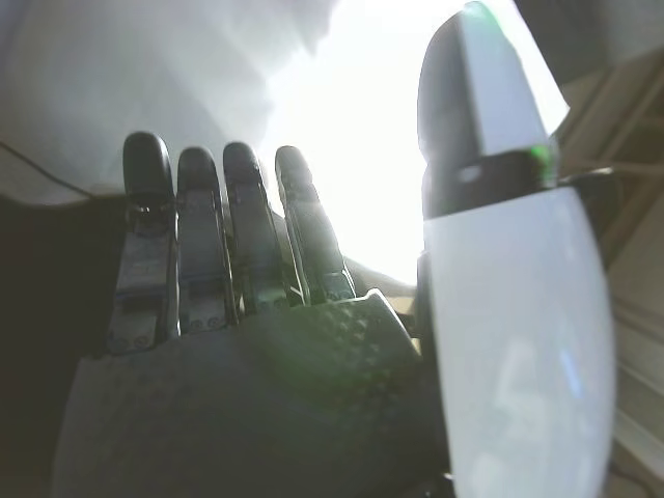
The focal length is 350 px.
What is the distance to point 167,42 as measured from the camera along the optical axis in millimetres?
257

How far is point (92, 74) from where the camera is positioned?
23.7cm

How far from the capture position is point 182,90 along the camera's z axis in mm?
274

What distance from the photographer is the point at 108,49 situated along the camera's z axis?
23.8cm

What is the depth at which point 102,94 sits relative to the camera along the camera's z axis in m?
0.244

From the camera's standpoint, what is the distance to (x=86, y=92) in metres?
0.238

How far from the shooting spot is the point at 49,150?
0.235 m

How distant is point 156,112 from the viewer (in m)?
0.269

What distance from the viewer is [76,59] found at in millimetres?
229
